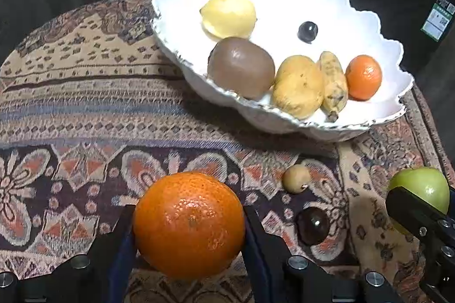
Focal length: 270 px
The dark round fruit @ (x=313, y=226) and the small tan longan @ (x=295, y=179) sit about four centimetres from each other.
